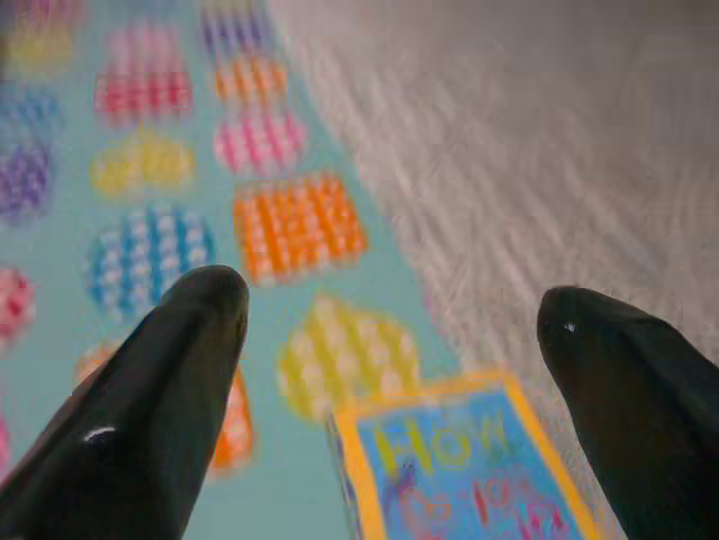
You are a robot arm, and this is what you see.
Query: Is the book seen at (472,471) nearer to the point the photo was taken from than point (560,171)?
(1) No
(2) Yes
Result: (2)
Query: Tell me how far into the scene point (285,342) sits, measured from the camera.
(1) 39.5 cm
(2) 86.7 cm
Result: (1)
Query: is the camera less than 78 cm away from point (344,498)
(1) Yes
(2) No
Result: (1)
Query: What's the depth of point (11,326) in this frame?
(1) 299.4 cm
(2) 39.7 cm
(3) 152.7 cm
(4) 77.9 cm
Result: (2)
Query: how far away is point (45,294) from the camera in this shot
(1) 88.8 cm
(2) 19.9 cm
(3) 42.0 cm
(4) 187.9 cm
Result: (3)
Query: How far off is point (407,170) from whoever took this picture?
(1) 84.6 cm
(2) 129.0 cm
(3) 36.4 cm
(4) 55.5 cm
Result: (4)
